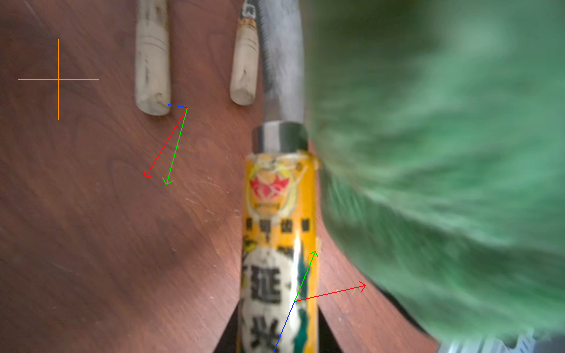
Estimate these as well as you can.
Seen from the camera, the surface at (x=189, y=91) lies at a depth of 17.9 centimeters.
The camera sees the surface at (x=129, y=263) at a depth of 14.2 centimeters.
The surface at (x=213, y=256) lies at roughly 16.2 centimeters from the camera.
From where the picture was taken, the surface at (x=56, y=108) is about 14.3 centimeters away.
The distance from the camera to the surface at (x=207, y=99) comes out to 18.4 centimeters.
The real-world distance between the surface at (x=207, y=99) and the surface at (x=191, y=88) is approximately 1.6 centimeters.
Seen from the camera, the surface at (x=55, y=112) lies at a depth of 14.2 centimeters.
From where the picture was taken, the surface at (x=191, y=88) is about 18.1 centimeters away.
